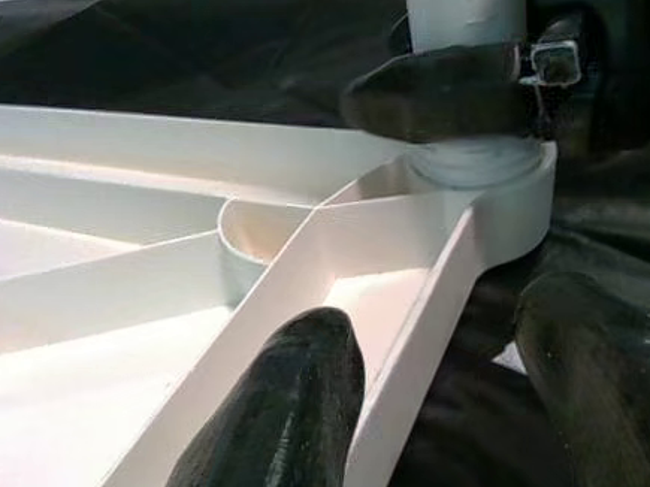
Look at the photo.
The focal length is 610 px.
(1) Is pixel (238, 330) in excess of 8 centimeters from the lens?
Solution: yes
(2) Where along the depth axis is pixel (620, 456), counting from the camera in cm?
Solution: 6.3
(3) depth from camera for pixel (517, 315)
(in cm)
Solution: 9.9
(4) Need depth of pixel (456, 96) from the camera. (in cm)
Solution: 17.4
(5) Could you estimate how far pixel (319, 320) is from the camera in cm?
Solution: 9.0
(6) Which one is farther, camera-wise: pixel (534, 203) or pixel (223, 41)?
Solution: pixel (223, 41)
(7) need distance pixel (534, 203) to pixel (517, 315)
(in cm)
Solution: 11.0
